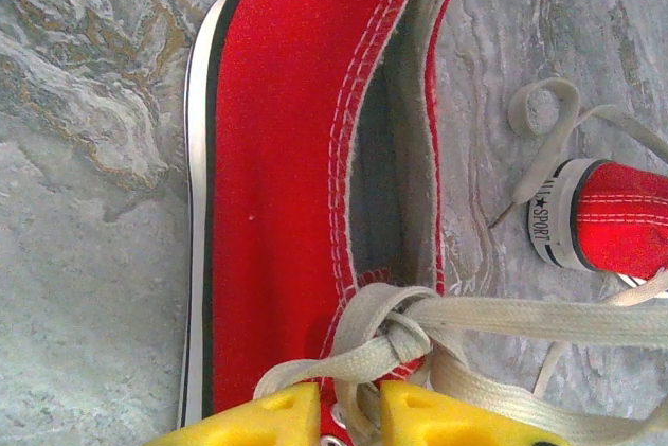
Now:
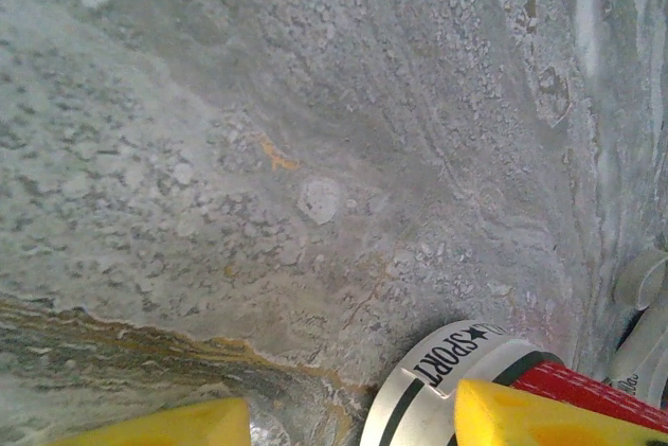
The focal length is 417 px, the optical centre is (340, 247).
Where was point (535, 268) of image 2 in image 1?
hidden
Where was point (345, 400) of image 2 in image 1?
[176, 11]
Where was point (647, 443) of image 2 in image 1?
on the gripper
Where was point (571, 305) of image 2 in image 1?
[450, 92]
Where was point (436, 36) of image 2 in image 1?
out of view
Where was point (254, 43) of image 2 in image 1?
out of view
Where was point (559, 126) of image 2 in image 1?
out of view
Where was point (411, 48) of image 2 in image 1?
out of view
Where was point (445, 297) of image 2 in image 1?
out of view
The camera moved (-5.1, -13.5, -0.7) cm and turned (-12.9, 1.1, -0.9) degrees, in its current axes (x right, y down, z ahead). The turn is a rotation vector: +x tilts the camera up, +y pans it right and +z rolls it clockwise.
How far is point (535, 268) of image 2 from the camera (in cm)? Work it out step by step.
Same point in image 1: hidden, so can't triangulate
Depth by eye ≈ 14.9 cm
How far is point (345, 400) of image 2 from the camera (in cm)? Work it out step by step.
Same point in image 1: (176, 11)
Lens distortion: small
With the camera's turn undone = (176, 11) rotated by (12.9, -1.1, 0.9) degrees = (141, -140)
Parallax in y = -140 - 400 = -540 px
Pixels from centre = -140 - 247 = -387 px
Depth = (focal length * move down - pixels from centre * move ahead) / parallax = (417 * (-13.5) - (-387) * (-0.7)) / (-540) = (-5629.5 - 270.9) / (-540) = -5900.4 / (-540) = 10.9 cm
